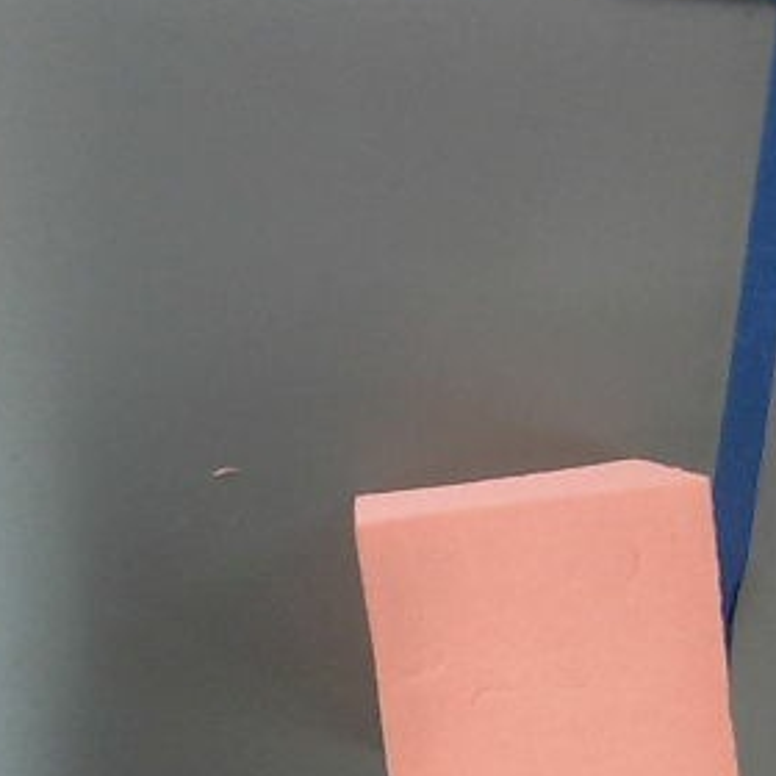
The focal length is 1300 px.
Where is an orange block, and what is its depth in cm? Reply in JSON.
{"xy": [541, 605], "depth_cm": 23.5}
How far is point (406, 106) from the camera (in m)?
0.278
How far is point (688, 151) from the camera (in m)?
0.281
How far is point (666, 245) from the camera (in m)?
0.284
